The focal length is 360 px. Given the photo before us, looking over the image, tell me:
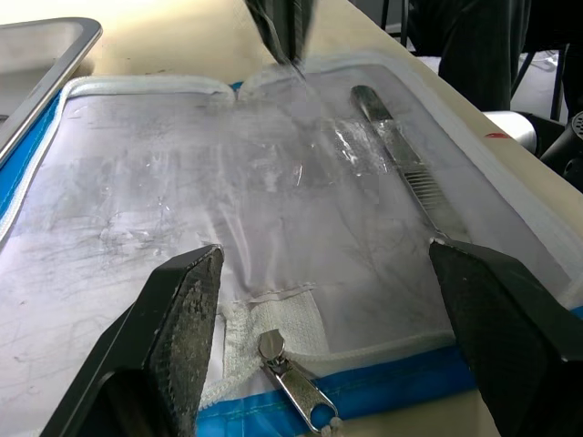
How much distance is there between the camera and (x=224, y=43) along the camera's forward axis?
25.1 cm

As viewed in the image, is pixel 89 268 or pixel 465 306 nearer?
pixel 465 306

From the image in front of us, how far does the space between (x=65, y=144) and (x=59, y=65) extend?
90 millimetres

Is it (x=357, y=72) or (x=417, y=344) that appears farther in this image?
(x=357, y=72)

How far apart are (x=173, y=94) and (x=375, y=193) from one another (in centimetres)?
11.9

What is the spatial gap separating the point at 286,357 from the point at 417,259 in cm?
4.6

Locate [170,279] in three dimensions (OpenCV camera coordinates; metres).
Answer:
(-0.025, 0.013, 0.074)

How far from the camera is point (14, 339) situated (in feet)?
0.296

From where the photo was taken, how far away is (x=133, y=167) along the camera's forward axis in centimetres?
14.1

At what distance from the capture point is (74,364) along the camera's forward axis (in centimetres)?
8.6

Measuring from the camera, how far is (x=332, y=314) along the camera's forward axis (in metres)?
0.094

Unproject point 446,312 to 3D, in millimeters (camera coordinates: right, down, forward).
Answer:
(40, 25, 91)

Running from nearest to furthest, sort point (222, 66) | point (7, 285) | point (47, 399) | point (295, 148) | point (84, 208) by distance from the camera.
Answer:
point (47, 399) < point (7, 285) < point (84, 208) < point (295, 148) < point (222, 66)

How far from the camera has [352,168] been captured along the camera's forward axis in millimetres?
133

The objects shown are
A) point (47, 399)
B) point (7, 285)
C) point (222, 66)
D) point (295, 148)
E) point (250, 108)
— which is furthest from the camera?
point (222, 66)

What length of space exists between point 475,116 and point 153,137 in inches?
5.50

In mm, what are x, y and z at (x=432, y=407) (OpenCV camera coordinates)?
(31, 42, 78)

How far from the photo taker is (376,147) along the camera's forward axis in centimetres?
14.0

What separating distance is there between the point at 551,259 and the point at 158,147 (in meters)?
0.144

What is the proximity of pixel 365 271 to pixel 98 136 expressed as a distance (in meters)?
0.128

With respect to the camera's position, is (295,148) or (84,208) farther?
(295,148)

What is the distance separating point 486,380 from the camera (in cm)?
7.4

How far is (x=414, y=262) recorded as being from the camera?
0.102 metres
